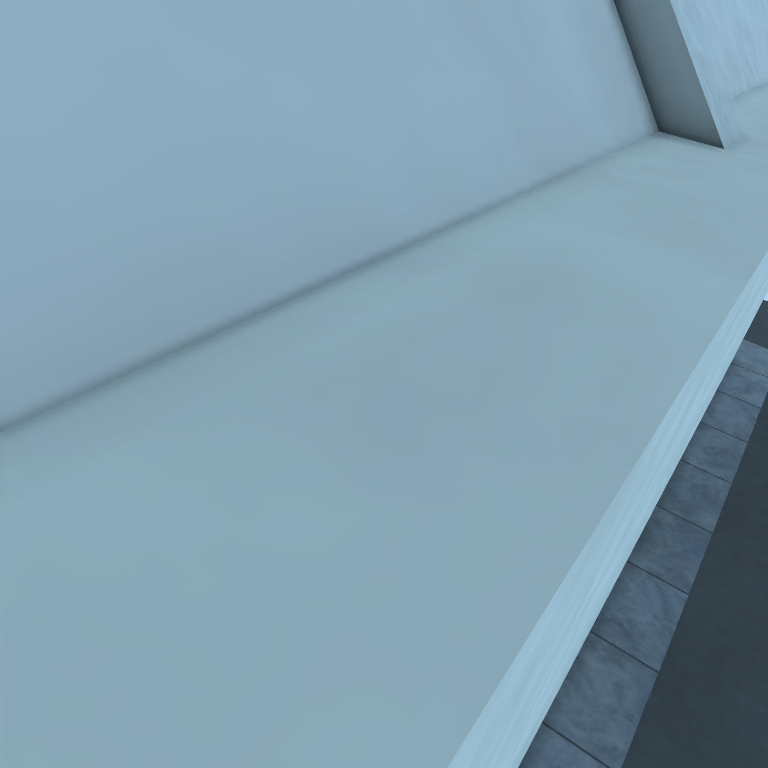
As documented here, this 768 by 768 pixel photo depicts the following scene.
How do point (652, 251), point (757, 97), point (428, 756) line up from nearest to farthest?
point (428, 756) < point (652, 251) < point (757, 97)

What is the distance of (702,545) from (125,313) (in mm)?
2472

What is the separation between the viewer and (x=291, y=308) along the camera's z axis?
31.5 cm

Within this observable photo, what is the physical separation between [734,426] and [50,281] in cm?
323.2

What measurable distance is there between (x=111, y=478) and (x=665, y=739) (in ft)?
6.337

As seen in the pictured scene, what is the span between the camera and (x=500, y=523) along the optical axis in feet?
0.715

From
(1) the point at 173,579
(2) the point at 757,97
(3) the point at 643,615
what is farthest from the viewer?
(3) the point at 643,615

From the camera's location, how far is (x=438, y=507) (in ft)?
0.721

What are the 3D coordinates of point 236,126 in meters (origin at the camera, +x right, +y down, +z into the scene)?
(-0.070, -0.121, 0.319)

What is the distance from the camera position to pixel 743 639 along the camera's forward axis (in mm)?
2029

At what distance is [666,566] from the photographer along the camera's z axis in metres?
2.231

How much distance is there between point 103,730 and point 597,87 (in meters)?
0.697

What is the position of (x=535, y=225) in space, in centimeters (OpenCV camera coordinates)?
(10.3, -10.7, 45.8)

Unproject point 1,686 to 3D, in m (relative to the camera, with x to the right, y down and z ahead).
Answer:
(-0.086, 0.068, 0.152)

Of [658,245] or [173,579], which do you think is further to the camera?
[658,245]

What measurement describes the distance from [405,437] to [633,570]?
2.187m

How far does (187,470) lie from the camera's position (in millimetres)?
217

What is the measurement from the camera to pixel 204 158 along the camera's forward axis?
0.989 feet

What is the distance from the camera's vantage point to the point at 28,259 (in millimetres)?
237

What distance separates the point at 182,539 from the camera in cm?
19.4

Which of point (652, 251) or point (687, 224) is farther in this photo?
point (687, 224)

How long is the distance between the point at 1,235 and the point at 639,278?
0.334 m

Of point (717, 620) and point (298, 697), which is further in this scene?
point (717, 620)
